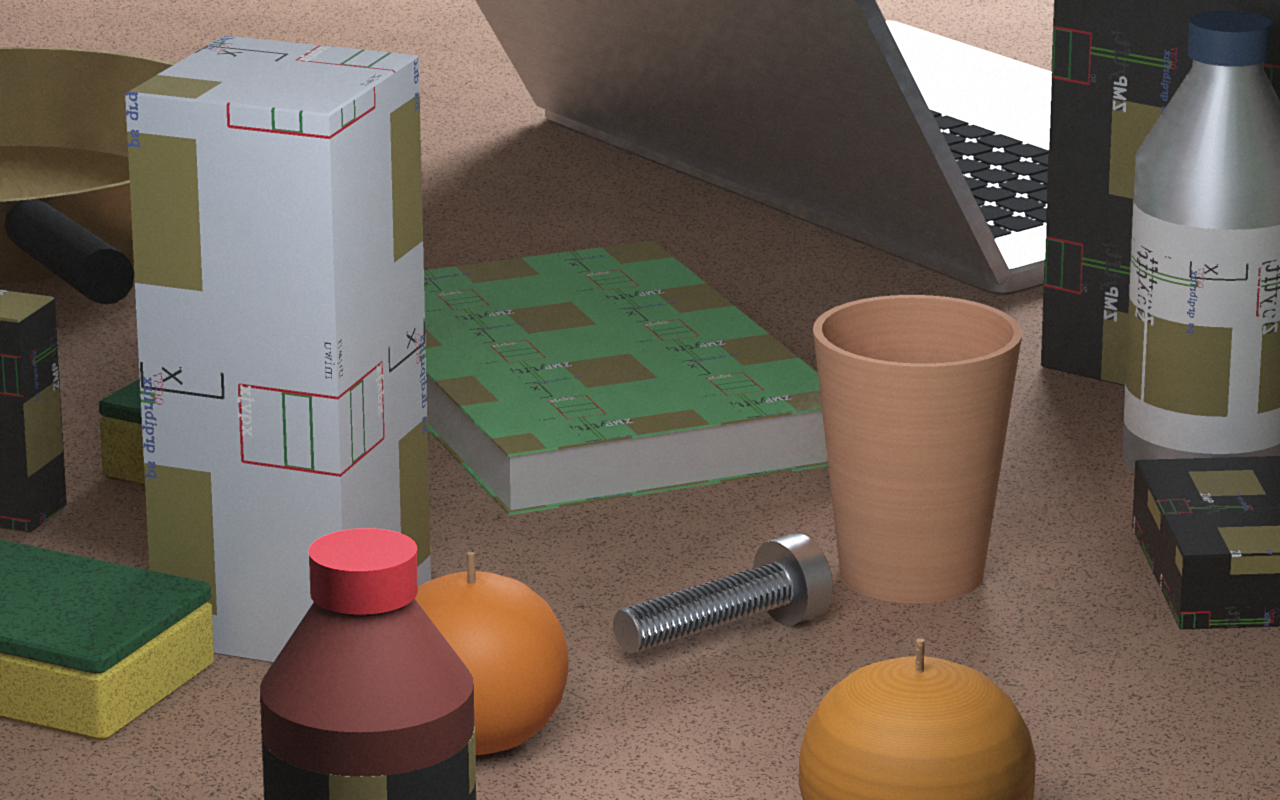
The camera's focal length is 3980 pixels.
> How far from the camera would you say the bottle at (1208, 257) is? Reply in plain English.
In this image, the depth of the bottle at (1208, 257) is roughly 1.47 meters.
> which is deeper the bolt at (770, 587) or the spot at pixel (844, 69)
Reply in plain English.
Comparing the bolt at (770, 587) with the spot at pixel (844, 69), the object at greater depth is the spot at pixel (844, 69).
> How far away from the viewer does the cup at (915, 439) sit? Reply in plain English.
From the viewpoint of this photo, the cup at (915, 439) is 1.37 meters away.
